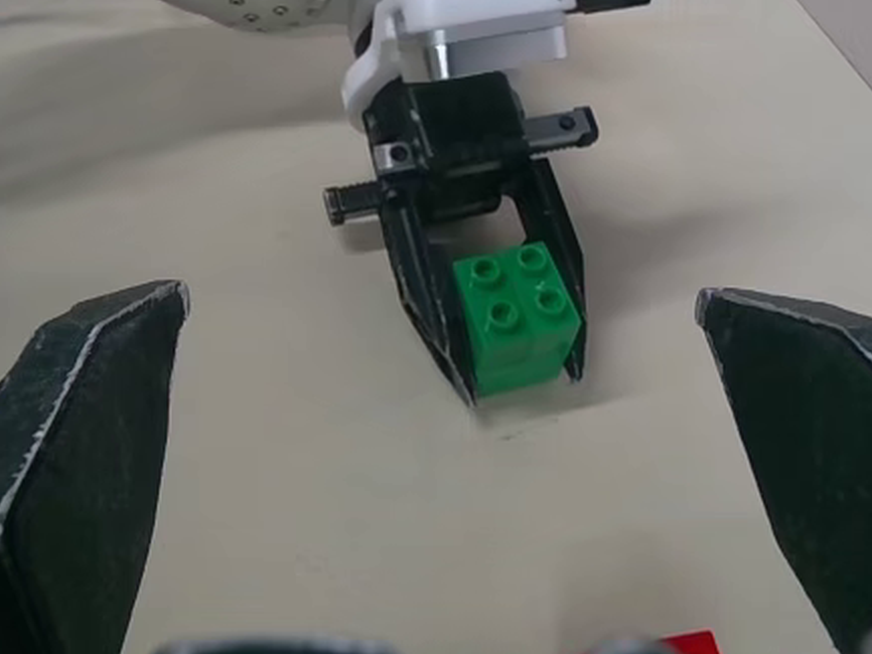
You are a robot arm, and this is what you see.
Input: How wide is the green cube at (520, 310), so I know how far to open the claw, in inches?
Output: 1.3in
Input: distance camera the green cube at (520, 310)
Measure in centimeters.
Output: 23.4cm
